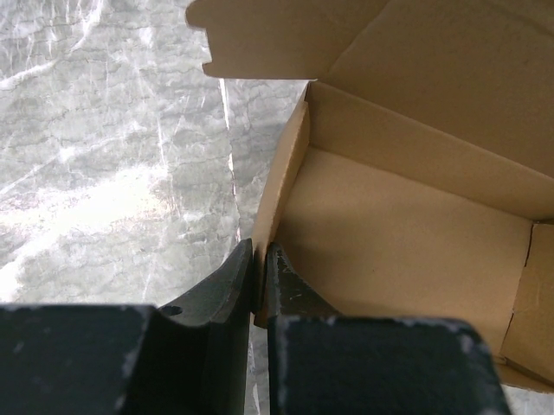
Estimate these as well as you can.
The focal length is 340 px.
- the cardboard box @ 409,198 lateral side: Right.
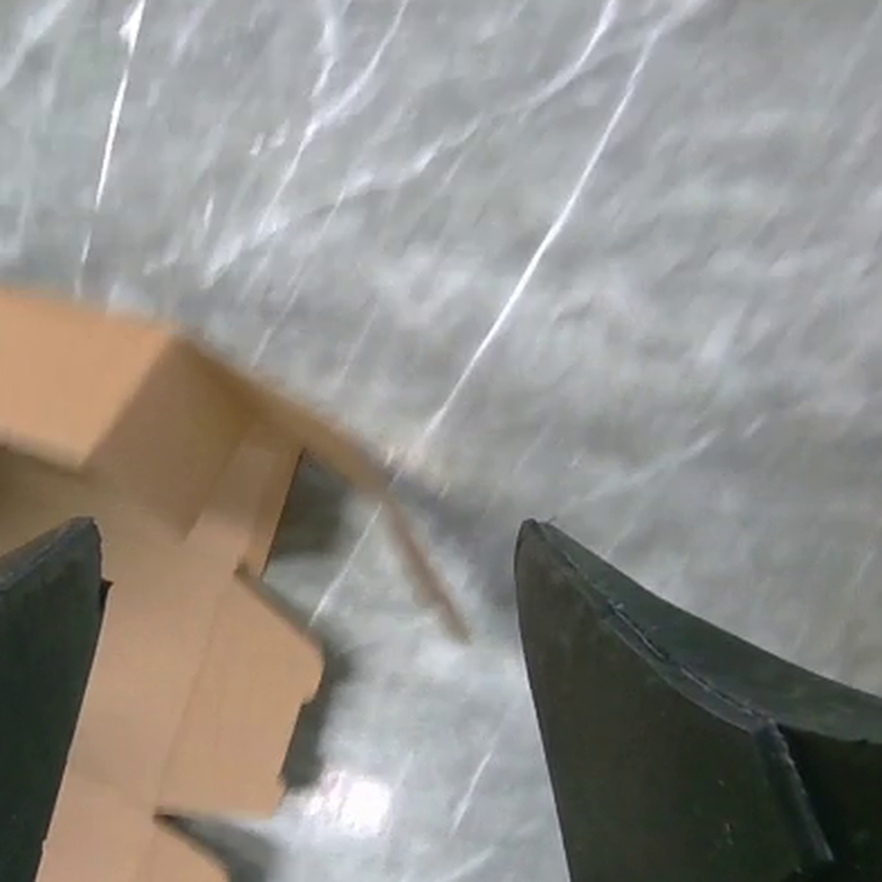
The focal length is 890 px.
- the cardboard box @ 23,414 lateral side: Left.
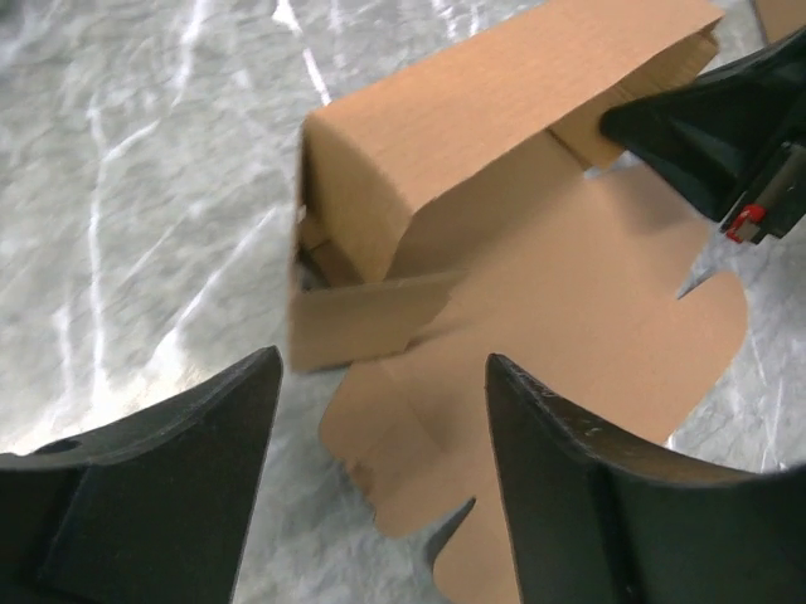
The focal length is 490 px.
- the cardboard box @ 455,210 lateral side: Right.
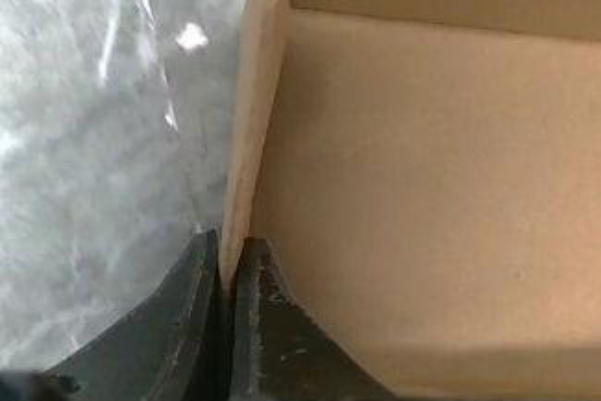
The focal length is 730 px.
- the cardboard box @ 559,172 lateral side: Right.
